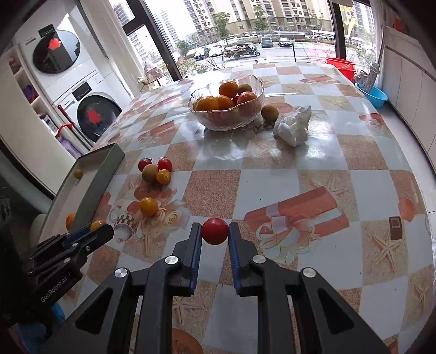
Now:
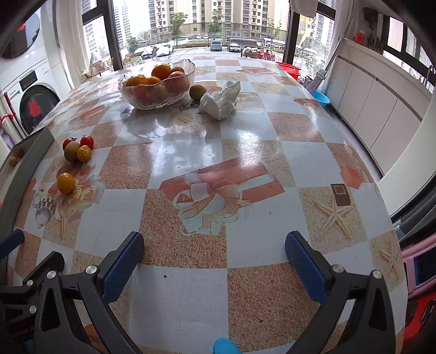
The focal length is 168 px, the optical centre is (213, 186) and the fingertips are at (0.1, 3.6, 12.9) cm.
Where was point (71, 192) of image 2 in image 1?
[154, 214]
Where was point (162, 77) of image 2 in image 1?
[231, 96]
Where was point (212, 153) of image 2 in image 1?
[290, 185]
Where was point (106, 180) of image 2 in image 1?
[191, 207]
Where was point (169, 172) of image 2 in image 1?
[251, 203]
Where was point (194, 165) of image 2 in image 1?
[274, 197]
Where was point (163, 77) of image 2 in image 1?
[232, 95]
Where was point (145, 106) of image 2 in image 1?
[219, 129]
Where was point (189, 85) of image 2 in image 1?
[260, 106]
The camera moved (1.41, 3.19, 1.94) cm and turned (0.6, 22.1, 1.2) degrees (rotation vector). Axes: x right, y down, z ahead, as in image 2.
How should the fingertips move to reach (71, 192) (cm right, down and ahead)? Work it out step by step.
In image 1: (154, 214)
Lens distortion: significant, but it mostly cancels in the depth
With the camera's turn undone = (154, 214) rotated by (-0.6, -22.1, -1.2) degrees = (65, 226)
Shift in y = 226 - 192 = 34 px
Pixels from centre = 226 - 186 = 40 px
Depth = (focal length · move down - pixels from centre · move ahead) / shift = (168 · 3.19 - 40 · 1.94) / 34 = (535.92 - 77.6) / 34 = 458.32 / 34 = 13.5 cm
Right of the camera ≈ -15.6 cm
Down from the camera ≈ 0.7 cm
Offset = (right, down, depth) - fingertips = (-15.6, 0.7, 13.5) - (0.1, 3.6, 12.9) = (-15.7, -2.9, 0.6) cm
Between the fingers? no
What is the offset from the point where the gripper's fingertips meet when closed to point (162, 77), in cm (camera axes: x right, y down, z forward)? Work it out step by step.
In image 1: (231, 96)
Lens distortion: too large to triangulate
Depth by eye ≈ 23.3 cm
Right of the camera ≈ -8.7 cm
Down from the camera ≈ -18.6 cm
Offset = (right, down, depth) - fingertips = (-8.7, -18.6, 23.3) - (0.1, 3.6, 12.9) = (-8.8, -22.2, 10.4) cm
Between the fingers? no
